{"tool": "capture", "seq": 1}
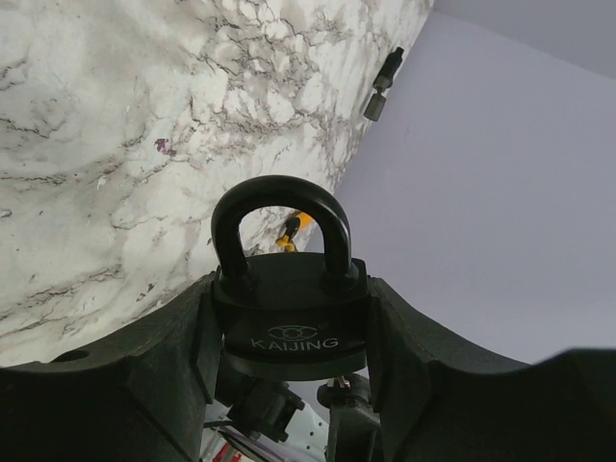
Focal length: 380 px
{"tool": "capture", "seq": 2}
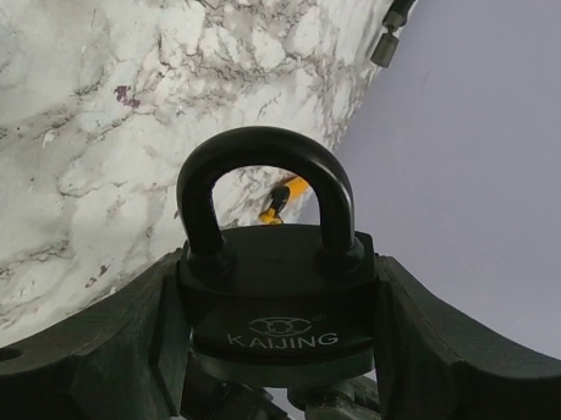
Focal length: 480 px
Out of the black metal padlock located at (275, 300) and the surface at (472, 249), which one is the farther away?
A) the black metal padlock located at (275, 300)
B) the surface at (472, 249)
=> B
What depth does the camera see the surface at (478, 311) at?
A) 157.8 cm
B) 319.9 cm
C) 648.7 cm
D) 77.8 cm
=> D
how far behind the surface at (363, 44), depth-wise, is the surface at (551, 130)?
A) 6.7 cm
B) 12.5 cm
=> B
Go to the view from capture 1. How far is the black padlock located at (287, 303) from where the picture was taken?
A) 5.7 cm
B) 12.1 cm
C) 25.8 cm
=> B
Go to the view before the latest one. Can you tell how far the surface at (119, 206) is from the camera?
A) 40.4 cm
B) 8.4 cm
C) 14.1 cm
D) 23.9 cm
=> D
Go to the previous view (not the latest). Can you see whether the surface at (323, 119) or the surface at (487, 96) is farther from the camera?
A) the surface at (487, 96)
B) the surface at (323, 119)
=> A
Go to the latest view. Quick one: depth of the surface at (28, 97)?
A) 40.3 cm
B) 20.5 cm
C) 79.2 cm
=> B
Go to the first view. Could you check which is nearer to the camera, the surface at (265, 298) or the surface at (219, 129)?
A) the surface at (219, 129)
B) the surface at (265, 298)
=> B
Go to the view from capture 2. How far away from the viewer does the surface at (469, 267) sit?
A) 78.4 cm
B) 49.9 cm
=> A
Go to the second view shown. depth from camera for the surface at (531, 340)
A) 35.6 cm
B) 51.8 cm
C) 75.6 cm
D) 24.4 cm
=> C
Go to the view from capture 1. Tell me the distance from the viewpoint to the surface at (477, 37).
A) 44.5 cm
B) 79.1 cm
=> B
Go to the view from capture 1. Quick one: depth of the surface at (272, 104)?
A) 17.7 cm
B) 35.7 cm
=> B
